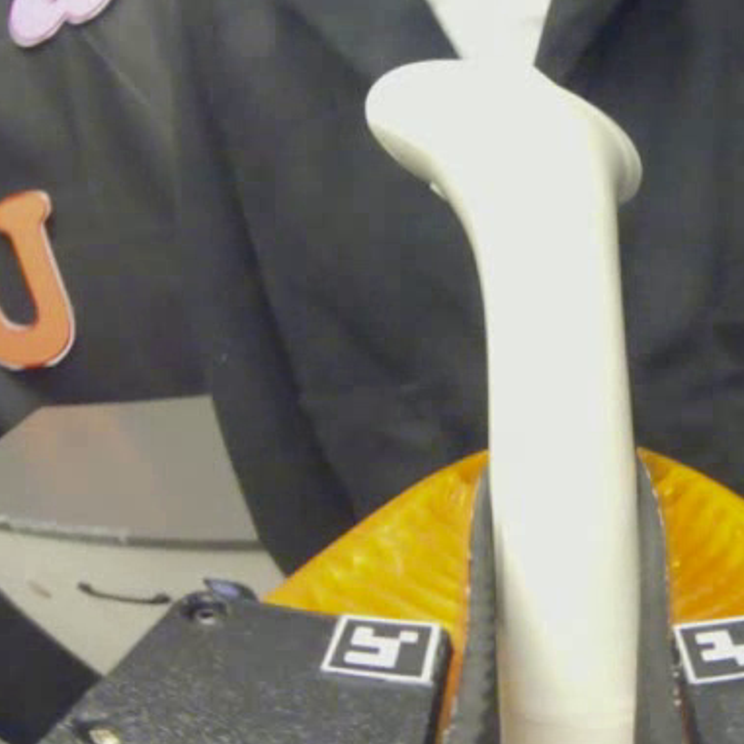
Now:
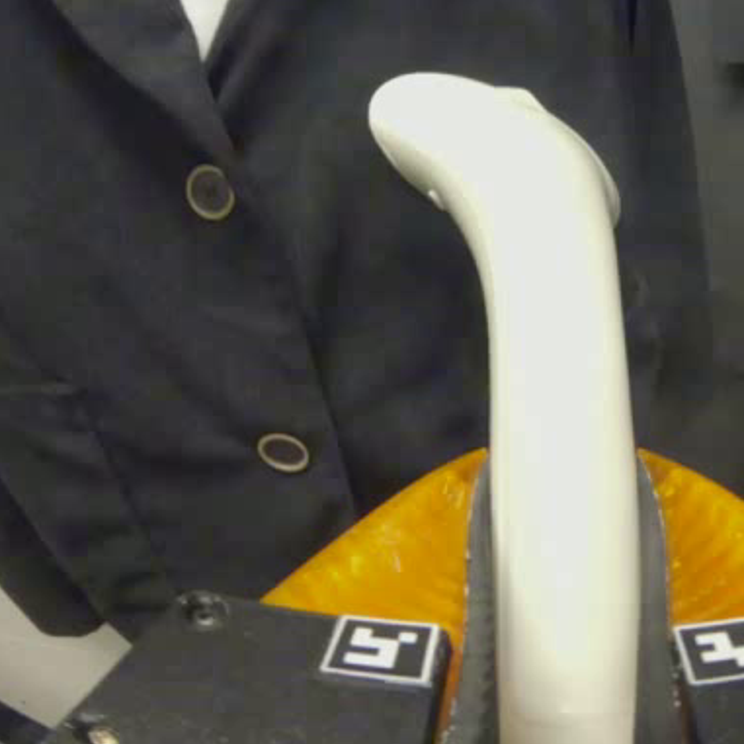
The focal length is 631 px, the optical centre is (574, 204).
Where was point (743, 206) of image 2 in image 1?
out of view
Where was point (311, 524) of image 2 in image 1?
hidden
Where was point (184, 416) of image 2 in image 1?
hidden
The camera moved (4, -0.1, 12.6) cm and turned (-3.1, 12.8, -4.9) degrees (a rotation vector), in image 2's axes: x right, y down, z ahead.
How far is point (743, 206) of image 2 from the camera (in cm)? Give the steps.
Match in image 1: out of view, so can't triangulate
Depth ~ 88.0 cm
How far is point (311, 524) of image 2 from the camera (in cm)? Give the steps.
Match in image 1: hidden, so can't triangulate
Depth ~ 22.9 cm
